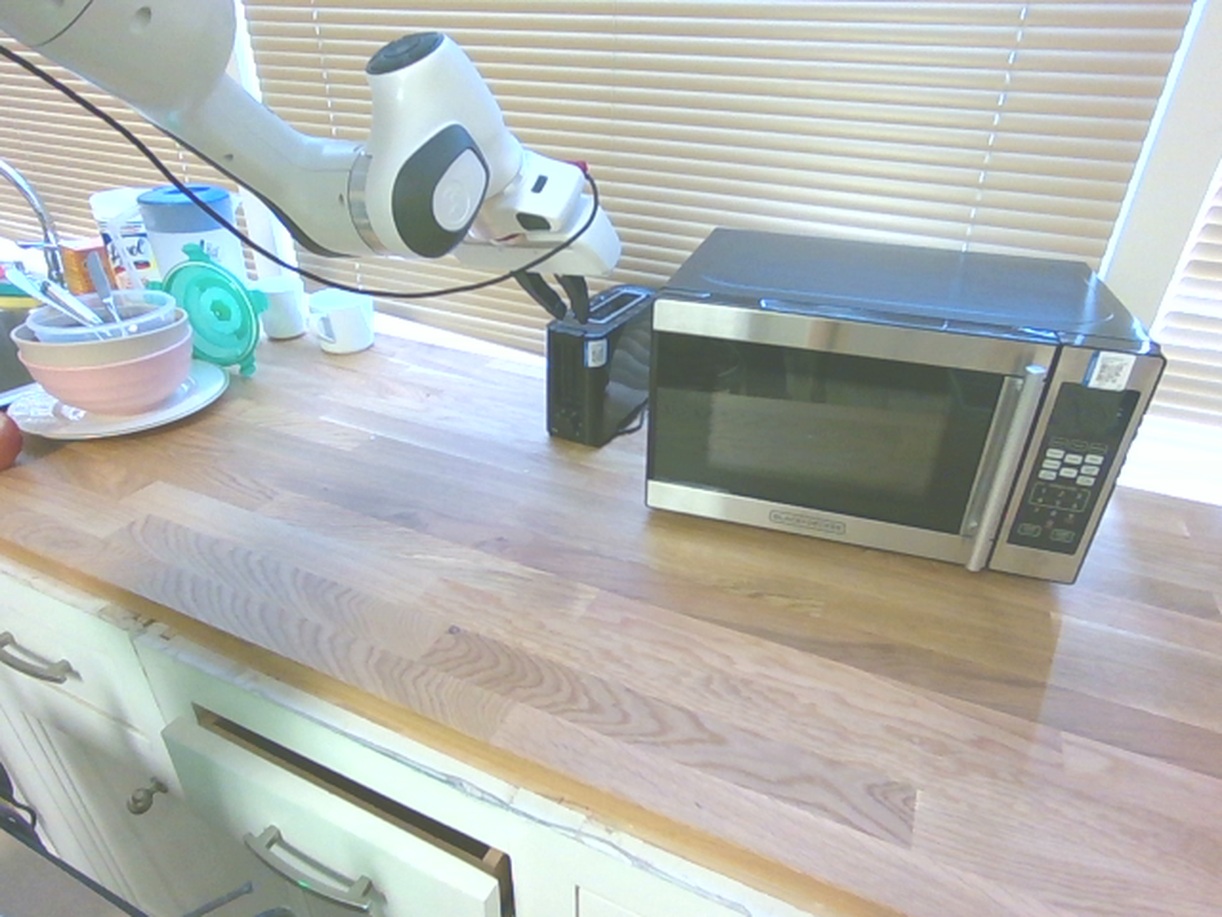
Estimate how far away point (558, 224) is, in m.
0.676
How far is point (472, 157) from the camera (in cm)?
60.8
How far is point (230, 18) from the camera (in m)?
0.436
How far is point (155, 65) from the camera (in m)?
0.414
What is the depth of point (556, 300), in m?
0.867
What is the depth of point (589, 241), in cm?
70.1
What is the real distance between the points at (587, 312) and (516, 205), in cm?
18.9
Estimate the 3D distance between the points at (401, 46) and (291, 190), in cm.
14.5
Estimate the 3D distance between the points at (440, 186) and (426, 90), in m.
0.073
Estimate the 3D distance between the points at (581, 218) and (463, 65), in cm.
16.1
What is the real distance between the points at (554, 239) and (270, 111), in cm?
26.1
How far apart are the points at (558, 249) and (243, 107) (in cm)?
28.8
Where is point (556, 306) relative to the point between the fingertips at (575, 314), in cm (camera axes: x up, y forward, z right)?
0.7, -0.7, -2.2
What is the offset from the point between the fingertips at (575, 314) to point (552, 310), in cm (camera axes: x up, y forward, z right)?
0.2, -1.2, -2.6
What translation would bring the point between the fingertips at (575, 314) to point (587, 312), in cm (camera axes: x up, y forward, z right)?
-0.3, -2.9, 1.4
